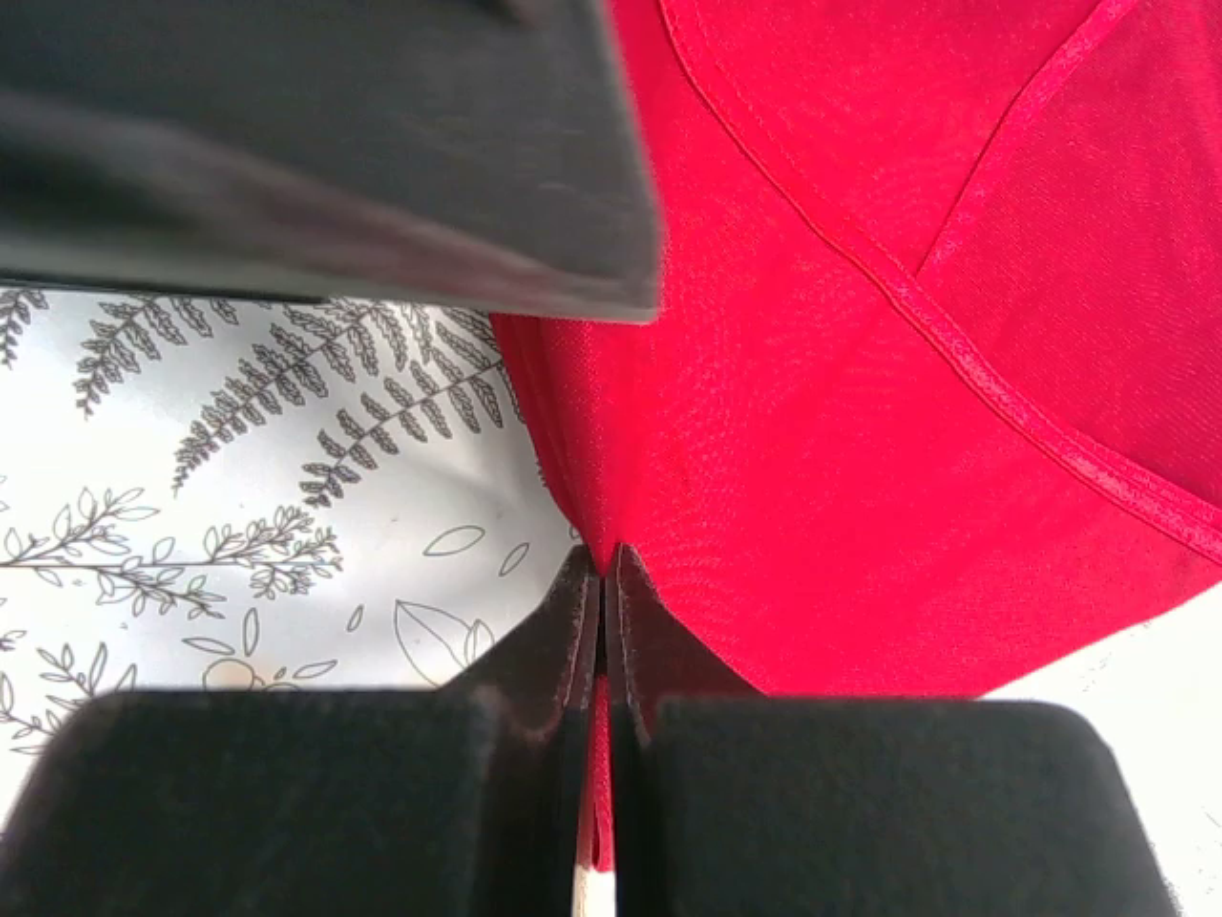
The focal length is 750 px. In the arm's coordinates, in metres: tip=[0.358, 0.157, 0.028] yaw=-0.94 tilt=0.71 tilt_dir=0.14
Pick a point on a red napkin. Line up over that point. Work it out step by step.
Red napkin: pixel (902, 453)
Going straight down, the gripper lands at: (579, 539)
Offset right in the image ≈ 0.082 m
Offset up in the image ≈ 0.013 m
Image right, in the arm's axes = (cos(yaw), sin(yaw)) = (cos(-0.94), sin(-0.94)) = (0.590, -0.808)
Image up, in the arm's axes = (-sin(yaw), cos(yaw)) = (0.808, 0.590)
Move = offset right × image right + offset up × image up = 0.082 × (0.590, -0.808) + 0.013 × (0.808, 0.590) = (0.059, -0.059) m
Target = tip + move = (0.358, 0.157) + (0.059, -0.059) = (0.417, 0.098) m
Length of the move = √(0.059² + (-0.059)²) = 0.083 m
Already lined up (within 0.02 m)? 0.083 ≥ 0.02, so no
